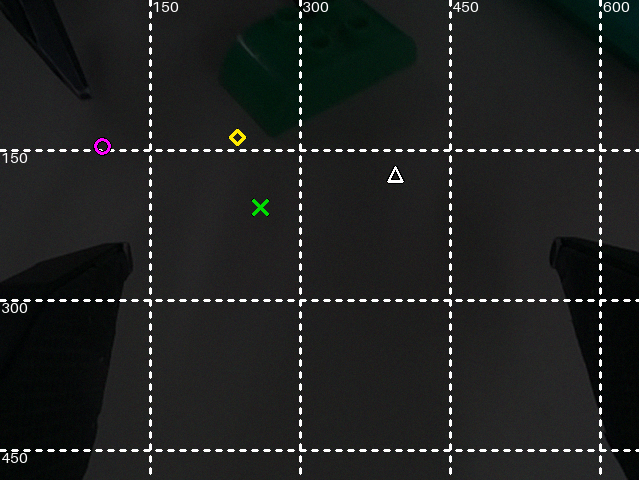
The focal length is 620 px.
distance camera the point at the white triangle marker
It's about 0.200 m away.
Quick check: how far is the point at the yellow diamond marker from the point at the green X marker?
They're about 0.031 m apart.
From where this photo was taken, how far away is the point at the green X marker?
0.192 m, roughly.
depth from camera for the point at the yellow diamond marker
Around 0.208 m.
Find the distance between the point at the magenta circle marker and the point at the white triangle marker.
Just about 0.097 m.
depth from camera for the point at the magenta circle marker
Roughly 0.204 m from the viewpoint.
